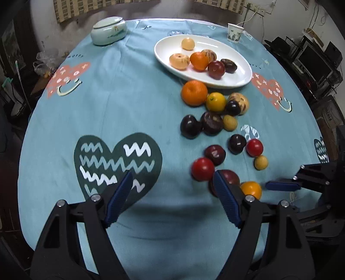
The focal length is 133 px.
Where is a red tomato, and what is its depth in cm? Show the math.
Position in the image: (202, 169)
Opposite edges: (202, 156), (202, 181)
Size in pixels = 181 - 156 = 25 px
Physical size ≈ 3.3 cm
Depth = focal length · physical size / size in pixels = 133 · 3.3 / 25 = 17.6 cm
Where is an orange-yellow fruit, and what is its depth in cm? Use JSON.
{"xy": [251, 189], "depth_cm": 14.8}
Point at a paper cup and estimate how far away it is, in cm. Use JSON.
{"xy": [234, 32], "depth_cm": 36.9}
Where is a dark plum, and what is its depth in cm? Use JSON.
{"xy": [232, 174], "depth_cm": 15.7}
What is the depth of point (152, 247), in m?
0.126
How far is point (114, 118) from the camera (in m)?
0.206
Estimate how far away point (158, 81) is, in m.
0.251
